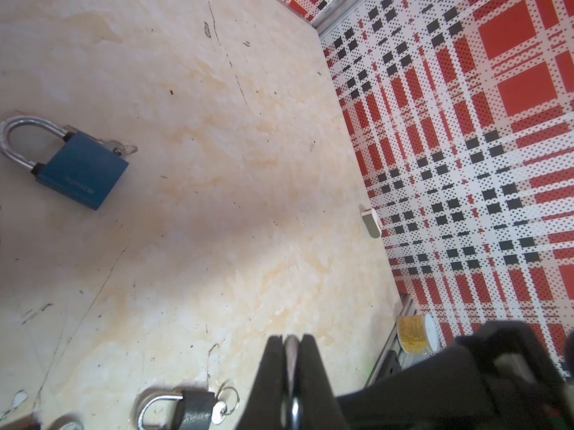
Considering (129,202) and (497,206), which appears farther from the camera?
(497,206)

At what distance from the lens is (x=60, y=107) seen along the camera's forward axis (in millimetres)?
193

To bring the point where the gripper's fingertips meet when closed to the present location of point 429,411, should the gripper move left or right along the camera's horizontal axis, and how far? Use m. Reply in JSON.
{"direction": "right", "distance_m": 0.049}

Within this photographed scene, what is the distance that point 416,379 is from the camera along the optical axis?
0.091 m

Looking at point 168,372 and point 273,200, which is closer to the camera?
point 168,372

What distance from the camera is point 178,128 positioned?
26.4cm

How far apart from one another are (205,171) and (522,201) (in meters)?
0.615

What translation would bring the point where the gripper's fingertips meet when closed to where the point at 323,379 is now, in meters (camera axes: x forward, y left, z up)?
(-0.026, -0.010, 0.006)

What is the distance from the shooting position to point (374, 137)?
0.643 m

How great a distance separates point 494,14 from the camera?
0.464 m

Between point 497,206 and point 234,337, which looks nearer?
point 234,337

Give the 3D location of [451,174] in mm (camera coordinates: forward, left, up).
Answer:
(555, -381, 88)

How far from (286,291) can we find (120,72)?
290 mm

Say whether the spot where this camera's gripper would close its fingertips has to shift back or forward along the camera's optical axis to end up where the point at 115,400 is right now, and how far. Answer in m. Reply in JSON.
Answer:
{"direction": "forward", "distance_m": 0.082}

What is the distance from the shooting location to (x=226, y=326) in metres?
0.252

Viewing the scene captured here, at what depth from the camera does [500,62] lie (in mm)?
471

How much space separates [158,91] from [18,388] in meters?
0.245

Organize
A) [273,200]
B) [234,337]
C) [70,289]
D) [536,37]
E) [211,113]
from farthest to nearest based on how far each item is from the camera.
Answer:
[536,37] → [273,200] → [211,113] → [234,337] → [70,289]

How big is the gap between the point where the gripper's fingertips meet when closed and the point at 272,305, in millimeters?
216

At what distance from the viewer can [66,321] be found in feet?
0.551

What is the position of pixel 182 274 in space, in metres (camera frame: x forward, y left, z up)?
(0.231, 0.099, -0.052)

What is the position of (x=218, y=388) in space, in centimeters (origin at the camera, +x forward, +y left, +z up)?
(23.1, 6.4, -15.3)

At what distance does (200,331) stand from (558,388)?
0.234 meters

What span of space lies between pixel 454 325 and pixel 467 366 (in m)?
0.666

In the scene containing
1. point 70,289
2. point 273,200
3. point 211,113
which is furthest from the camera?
point 273,200

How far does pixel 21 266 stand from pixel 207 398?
164 millimetres

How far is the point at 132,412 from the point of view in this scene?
182 mm
